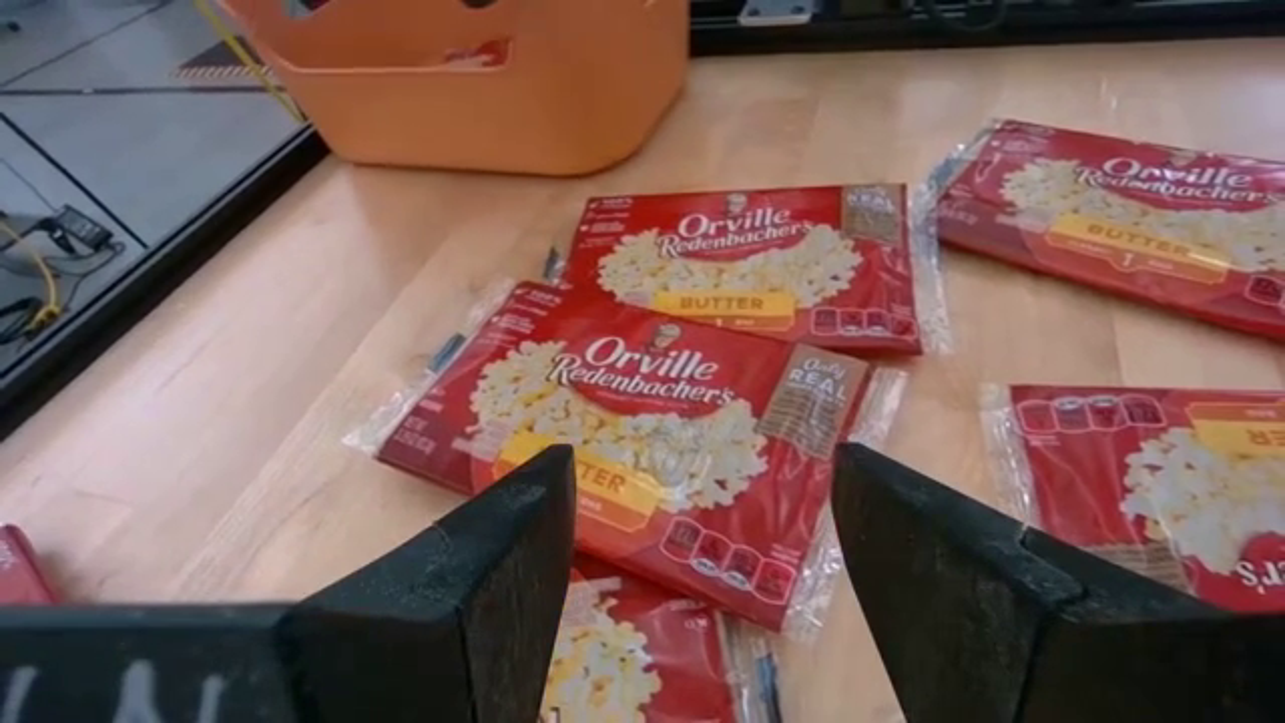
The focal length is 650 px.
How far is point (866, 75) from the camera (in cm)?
42.4
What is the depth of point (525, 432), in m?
0.238
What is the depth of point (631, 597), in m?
0.199
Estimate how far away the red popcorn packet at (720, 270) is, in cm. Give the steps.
Physical size ≈ 17.0 cm
Edge pixels: (561, 270), (938, 270)
Size in pixels = 938 - 561 = 377 px
Depth = focal length × physical size / size in pixels = 650 × 17.0 / 377 = 29.3 cm
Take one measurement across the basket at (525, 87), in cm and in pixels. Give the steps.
Physical size ≈ 25.1 cm
Edge pixels: (286, 87), (679, 87)
Size in pixels = 679 - 286 = 393 px
